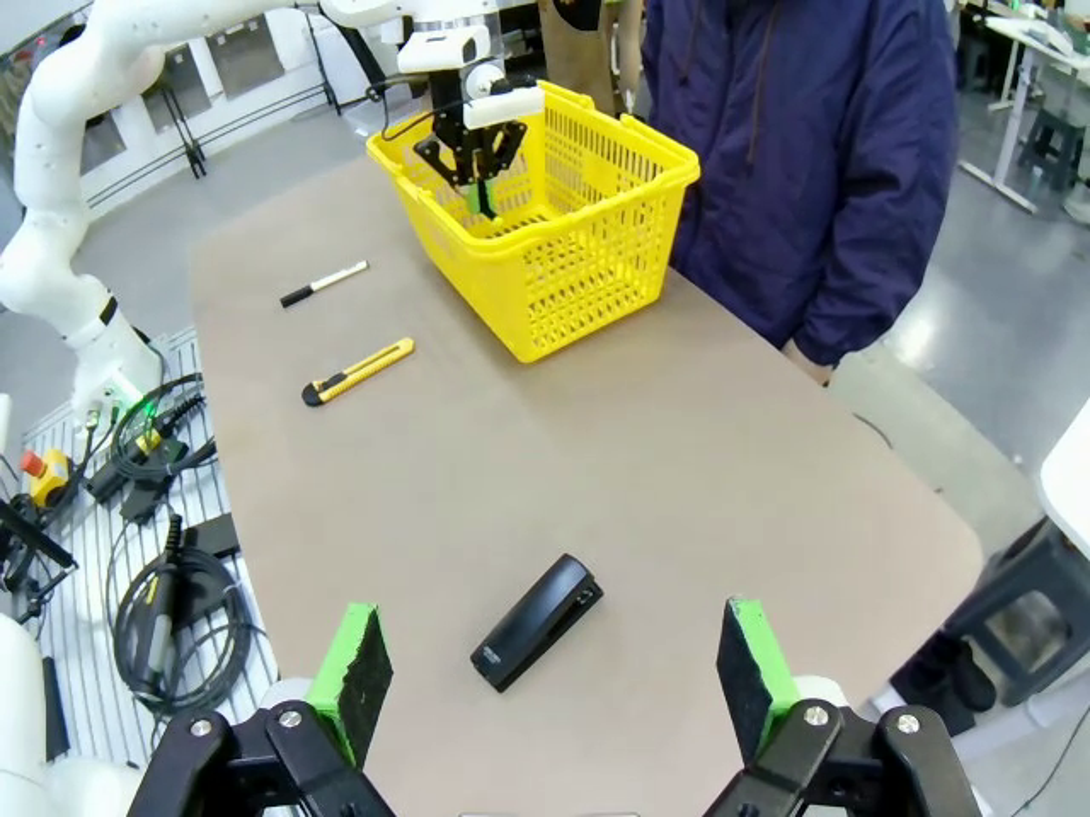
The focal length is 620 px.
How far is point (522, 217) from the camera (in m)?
0.855
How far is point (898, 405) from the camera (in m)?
1.669
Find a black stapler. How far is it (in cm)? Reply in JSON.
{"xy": [566, 591], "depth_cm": 45.3}
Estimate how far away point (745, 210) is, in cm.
72.2
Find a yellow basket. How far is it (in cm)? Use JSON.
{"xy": [573, 256], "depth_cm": 57.1}
